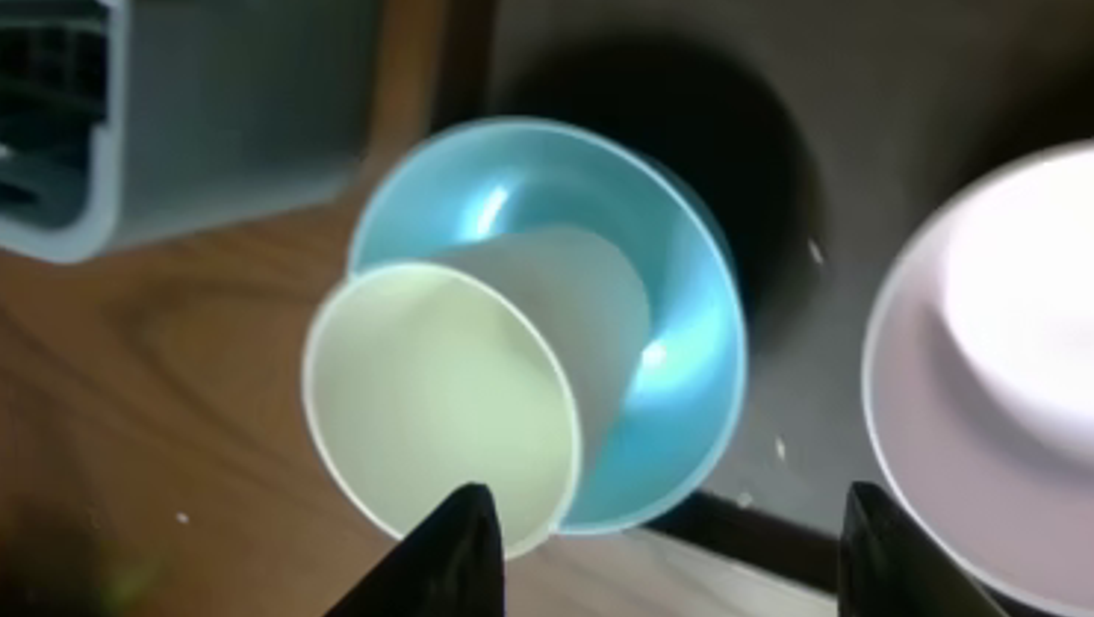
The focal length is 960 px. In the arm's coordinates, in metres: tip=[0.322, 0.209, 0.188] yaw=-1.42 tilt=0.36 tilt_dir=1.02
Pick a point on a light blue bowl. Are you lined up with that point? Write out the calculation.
Light blue bowl: at (511, 175)
Where the gripper would land: (845, 209)
Error right in the picture ≈ -0.101 m
Error up in the picture ≈ 0.006 m
Picture right, in the arm's axes = (cos(yaw), sin(yaw)) = (cos(-1.42), sin(-1.42)) = (0.150, -0.989)
Picture up, in the arm's axes = (-sin(yaw), cos(yaw)) = (0.989, 0.150)
Move = error right * picture right + error up * picture up = -0.101 * (0.150, -0.989) + 0.006 * (0.989, 0.150) = (-0.009, 0.101) m
Goal = tip + move = (0.322, 0.209) + (-0.009, 0.101) = (0.313, 0.310) m
Distance to move = sqrt((-0.009)^2 + 0.101^2) = 0.101 m
Lined up (within 0.02 m)? 0.101 >= 0.02, so no
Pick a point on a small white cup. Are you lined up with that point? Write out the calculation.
Small white cup: at (473, 343)
Where the gripper would land: (845, 209)
Error right in the picture ≈ -0.093 m
Error up in the picture ≈ -0.032 m
Picture right, in the arm's axes = (cos(yaw), sin(yaw)) = (cos(-1.42), sin(-1.42)) = (0.150, -0.989)
Picture up, in the arm's axes = (-sin(yaw), cos(yaw)) = (0.989, 0.150)
Move = error right * picture right + error up * picture up = -0.093 * (0.150, -0.989) + (-0.032) * (0.989, 0.150) = (-0.046, 0.087) m
Goal = tip + move = (0.322, 0.209) + (-0.046, 0.087) = (0.276, 0.296) m
Distance to move = sqrt((-0.046)^2 + 0.087^2) = 0.098 m
Lined up (within 0.02 m)? 0.098 >= 0.02, so no
